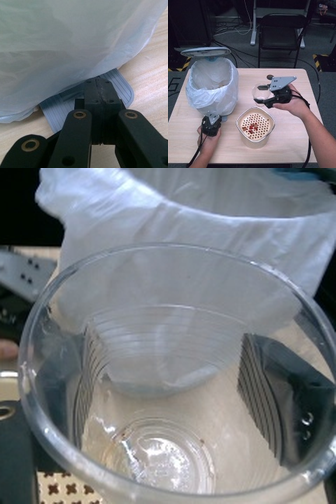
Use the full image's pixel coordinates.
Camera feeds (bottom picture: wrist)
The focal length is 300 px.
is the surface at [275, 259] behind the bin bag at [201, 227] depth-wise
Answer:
yes
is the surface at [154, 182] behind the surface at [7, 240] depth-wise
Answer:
no
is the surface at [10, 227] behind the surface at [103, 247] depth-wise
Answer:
yes
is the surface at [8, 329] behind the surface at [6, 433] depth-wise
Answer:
yes
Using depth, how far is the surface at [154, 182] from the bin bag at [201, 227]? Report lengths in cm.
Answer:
18.3
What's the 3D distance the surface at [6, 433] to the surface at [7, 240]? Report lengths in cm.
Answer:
144.8
